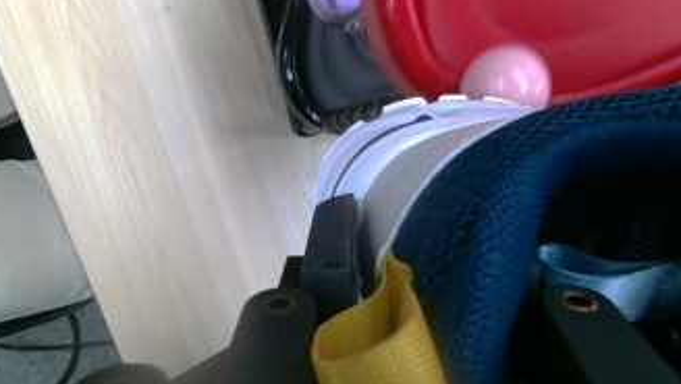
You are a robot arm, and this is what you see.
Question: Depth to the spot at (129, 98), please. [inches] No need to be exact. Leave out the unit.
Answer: 17

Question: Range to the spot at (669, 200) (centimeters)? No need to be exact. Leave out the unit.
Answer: 8

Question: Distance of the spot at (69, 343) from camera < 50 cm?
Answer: no

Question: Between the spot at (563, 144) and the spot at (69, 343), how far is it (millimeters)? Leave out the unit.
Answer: 1221

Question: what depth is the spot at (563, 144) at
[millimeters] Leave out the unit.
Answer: 74

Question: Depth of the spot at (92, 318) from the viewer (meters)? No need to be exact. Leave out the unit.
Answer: 1.04

